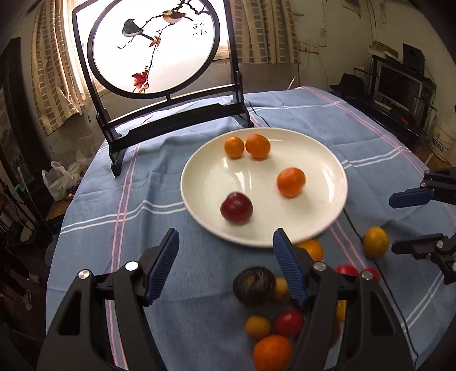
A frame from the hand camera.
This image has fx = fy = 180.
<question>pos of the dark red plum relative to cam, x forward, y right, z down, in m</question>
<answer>[0.204, 0.013, 0.023]</answer>
